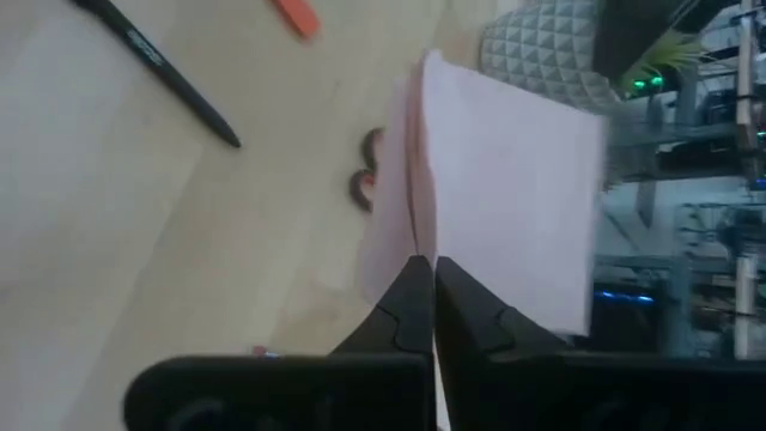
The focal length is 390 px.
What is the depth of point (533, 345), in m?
0.060
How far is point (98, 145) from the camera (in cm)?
20.7
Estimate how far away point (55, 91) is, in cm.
19.5
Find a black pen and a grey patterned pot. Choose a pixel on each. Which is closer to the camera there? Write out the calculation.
Black pen: pixel (145, 52), depth ≈ 21.5 cm
Grey patterned pot: pixel (539, 40), depth ≈ 39.5 cm
Comparison: 21.5 < 39.5
Closer to the camera: black pen
